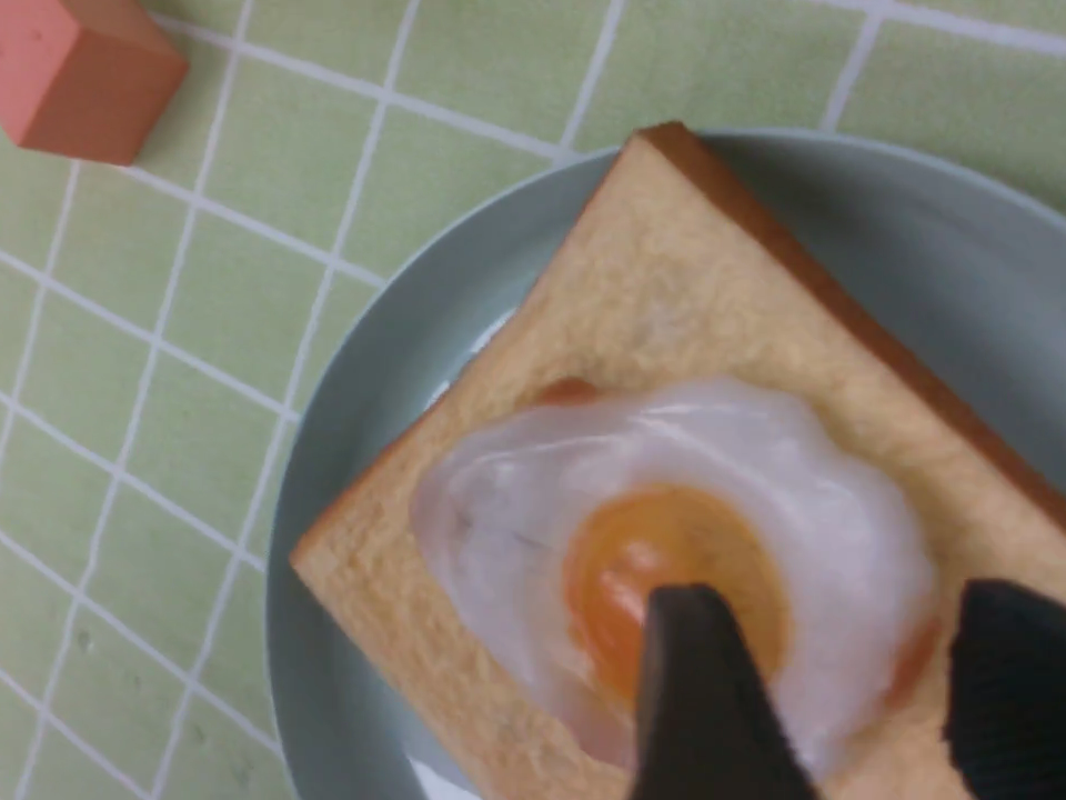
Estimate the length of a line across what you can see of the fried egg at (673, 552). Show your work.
True span ≈ 7.2 cm
Opposite edges: (525, 410), (858, 731)
Apparent span = √((858 − 525)² + (731 − 410)²) = 463 px
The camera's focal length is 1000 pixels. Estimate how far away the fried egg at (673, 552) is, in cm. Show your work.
Depth = focal length × true span / apparent span = 1000 × 7.2 / 463 = 15.6 cm
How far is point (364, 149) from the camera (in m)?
0.236
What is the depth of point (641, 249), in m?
0.167
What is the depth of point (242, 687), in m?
0.265
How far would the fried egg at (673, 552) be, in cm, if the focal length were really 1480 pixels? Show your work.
Depth = focal length × true span / apparent span = 1480 × 7.2 / 463 = 23.0 cm
